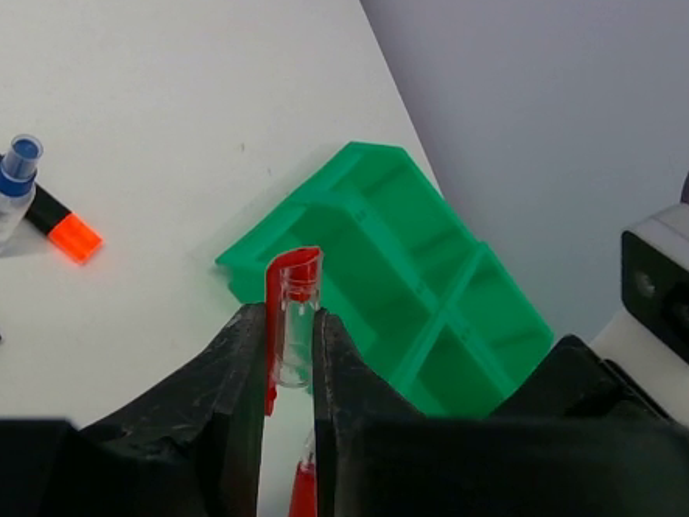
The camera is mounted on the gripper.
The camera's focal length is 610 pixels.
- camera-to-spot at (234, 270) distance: 51 centimetres
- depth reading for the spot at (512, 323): 70 centimetres
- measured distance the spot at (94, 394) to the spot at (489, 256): 42 centimetres
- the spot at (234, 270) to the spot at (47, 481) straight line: 48 centimetres
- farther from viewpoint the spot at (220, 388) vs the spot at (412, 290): the spot at (412, 290)
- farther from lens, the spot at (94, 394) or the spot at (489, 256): the spot at (489, 256)
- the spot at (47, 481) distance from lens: 3 centimetres
